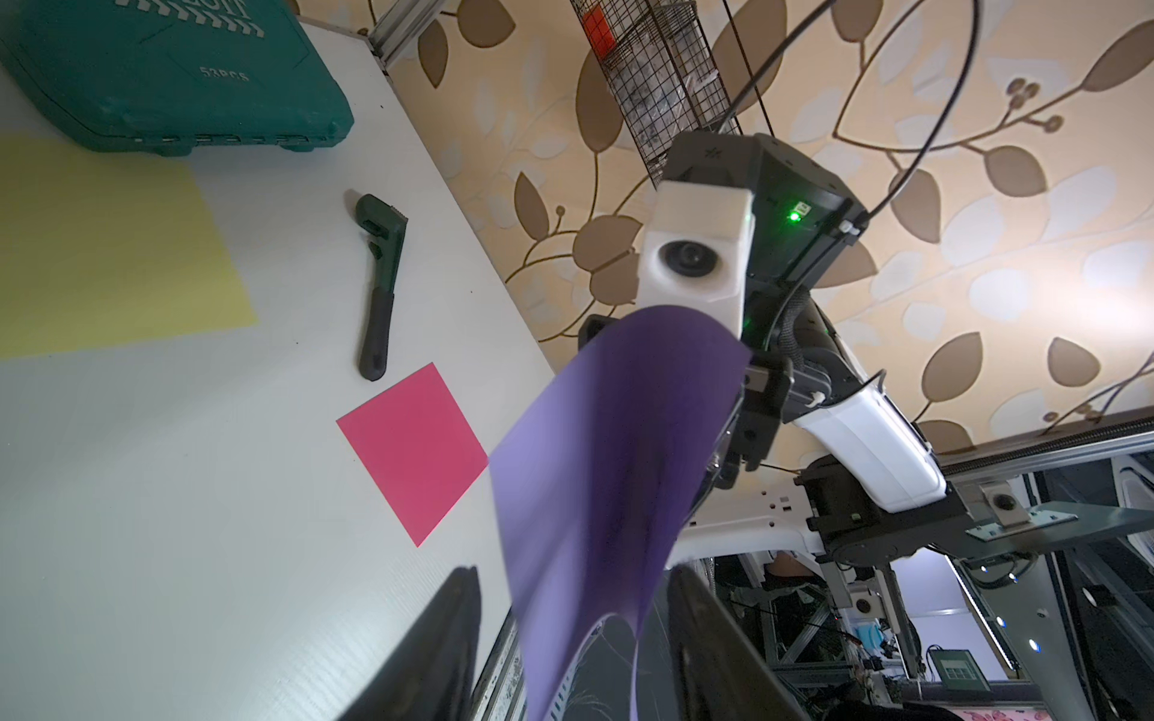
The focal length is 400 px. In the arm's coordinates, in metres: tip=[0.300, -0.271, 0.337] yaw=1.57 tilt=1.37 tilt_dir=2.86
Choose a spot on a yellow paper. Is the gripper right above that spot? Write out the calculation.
Yellow paper: pixel (118, 268)
Going straight down, the gripper lands at: (126, 694)
Error right in the image ≈ -0.144 m
Error up in the image ≈ 0.218 m
Image right, in the arm's axes = (cos(yaw), sin(yaw)) = (cos(1.57), sin(1.57)) = (0.001, 1.000)
Image up, in the arm's axes = (-sin(yaw), cos(yaw)) = (-1.000, 0.001)
Move = error right × image right + error up × image up = -0.144 × (0.001, 1.000) + 0.218 × (-1.000, 0.001) = (-0.218, -0.144) m
Goal = tip + move = (0.300, -0.271) + (-0.218, -0.144) = (0.082, -0.415) m
Length of the move = √((-0.218)² + (-0.144)²) = 0.261 m
Lined up (within 0.02 m)? 0.261 ≥ 0.02, so no
